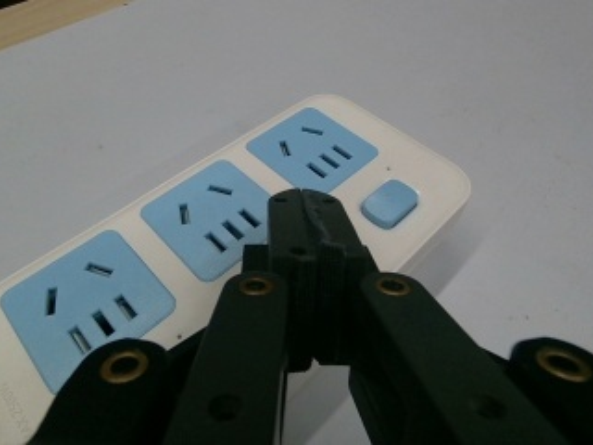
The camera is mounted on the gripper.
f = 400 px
Euclidean pixel (441, 269)–pixel (282, 204) (mm) = 76
pixel (410, 50) depth (from camera) (mm) = 232
pixel (451, 62) distance from viewpoint (mm) = 227
d(pixel (295, 386), pixel (125, 63)) (mm) = 188
depth at pixel (295, 386) (mm) = 118
distant one of pixel (282, 204), pixel (516, 89) = pixel (516, 89)
viewer distance to pixel (441, 269) (mm) = 147
direct distance pixel (451, 62)–pixel (516, 89) (mm) = 37
